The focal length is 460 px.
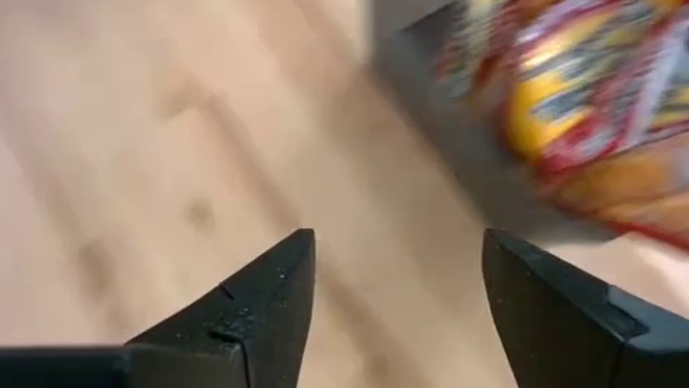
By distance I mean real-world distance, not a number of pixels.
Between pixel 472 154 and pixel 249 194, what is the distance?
137 mm

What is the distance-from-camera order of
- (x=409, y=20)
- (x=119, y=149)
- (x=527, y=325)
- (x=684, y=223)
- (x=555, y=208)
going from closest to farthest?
(x=527, y=325) → (x=684, y=223) → (x=555, y=208) → (x=409, y=20) → (x=119, y=149)

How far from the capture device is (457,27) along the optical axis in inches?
9.75

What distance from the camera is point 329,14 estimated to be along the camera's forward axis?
1.059 feet

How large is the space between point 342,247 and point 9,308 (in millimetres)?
190

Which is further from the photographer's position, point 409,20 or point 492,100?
point 409,20

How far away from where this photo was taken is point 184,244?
27.9 cm

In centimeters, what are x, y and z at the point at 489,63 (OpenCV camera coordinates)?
(7.7, -7.0, 23.8)

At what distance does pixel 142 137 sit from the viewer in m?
0.29

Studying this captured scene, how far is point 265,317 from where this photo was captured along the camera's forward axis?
6.7 cm

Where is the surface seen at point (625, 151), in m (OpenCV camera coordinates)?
(0.131, -0.020, 0.205)

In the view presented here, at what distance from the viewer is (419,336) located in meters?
0.27

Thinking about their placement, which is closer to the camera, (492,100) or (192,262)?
(492,100)

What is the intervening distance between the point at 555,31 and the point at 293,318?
21.7cm

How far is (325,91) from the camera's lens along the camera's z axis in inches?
12.10

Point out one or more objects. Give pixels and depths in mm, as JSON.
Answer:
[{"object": "gray bin", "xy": [474, 156], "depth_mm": 252}, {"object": "dark red packets", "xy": [594, 80], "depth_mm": 210}]

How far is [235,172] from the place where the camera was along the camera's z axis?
29.1 centimetres

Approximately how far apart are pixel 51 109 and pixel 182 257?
131mm
